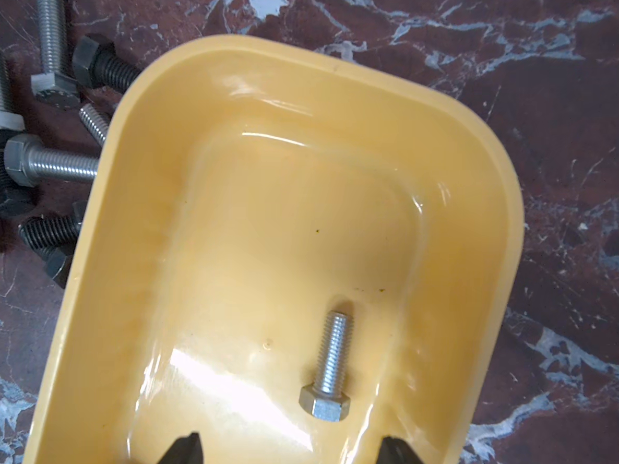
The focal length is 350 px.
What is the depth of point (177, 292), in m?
0.201
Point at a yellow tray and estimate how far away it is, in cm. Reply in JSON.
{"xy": [300, 182], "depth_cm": 19.6}
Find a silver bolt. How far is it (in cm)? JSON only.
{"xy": [324, 402], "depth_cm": 17.7}
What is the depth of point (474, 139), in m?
0.133
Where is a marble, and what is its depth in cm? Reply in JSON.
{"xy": [603, 44], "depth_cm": 19.0}
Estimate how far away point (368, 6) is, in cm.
19.6
